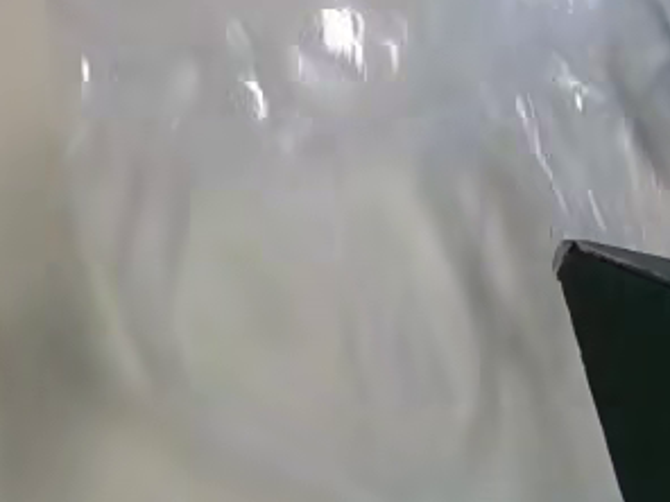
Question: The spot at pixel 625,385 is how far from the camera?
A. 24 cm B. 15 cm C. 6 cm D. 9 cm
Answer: D. 9 cm

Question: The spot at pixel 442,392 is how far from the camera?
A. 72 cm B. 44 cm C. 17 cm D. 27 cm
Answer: D. 27 cm

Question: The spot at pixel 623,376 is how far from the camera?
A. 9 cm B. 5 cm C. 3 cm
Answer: A. 9 cm

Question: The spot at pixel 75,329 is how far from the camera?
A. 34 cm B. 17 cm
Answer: B. 17 cm

